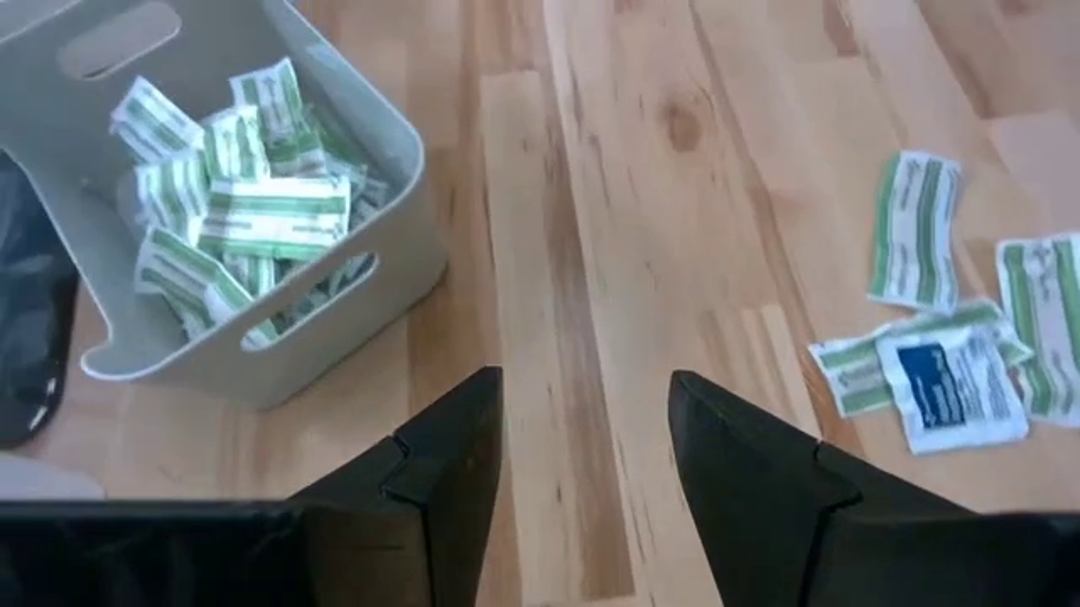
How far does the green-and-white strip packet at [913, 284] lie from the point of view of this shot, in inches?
I'd say 9.9 inches.
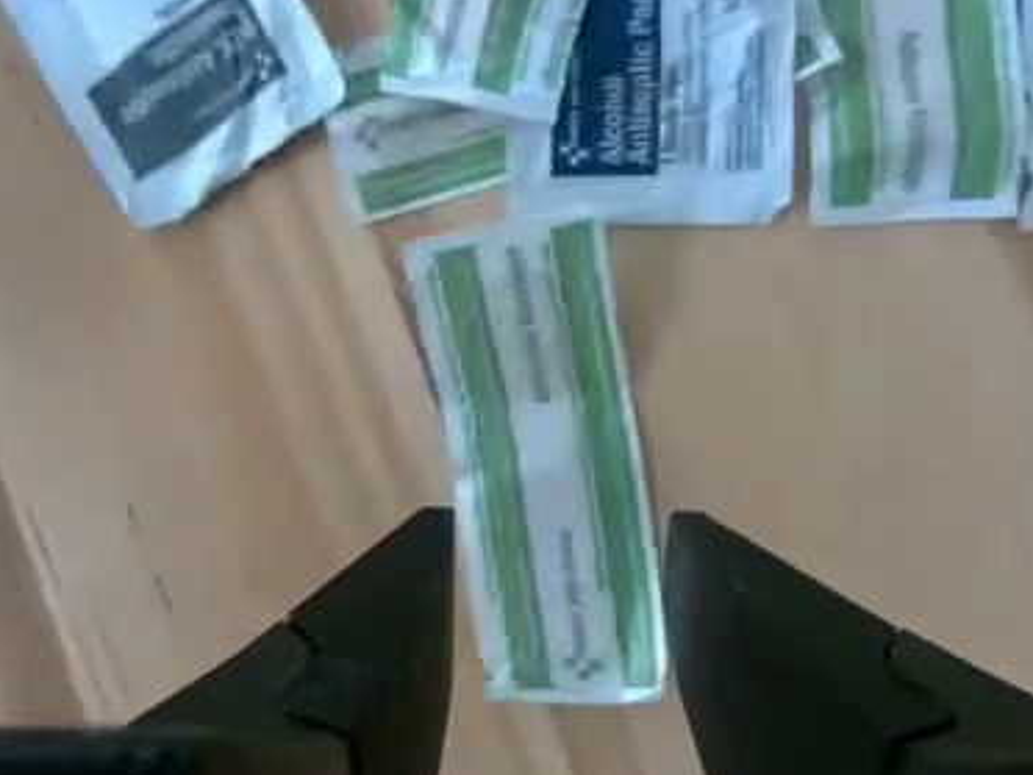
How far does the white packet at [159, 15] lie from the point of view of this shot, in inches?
I'd say 6.7 inches.
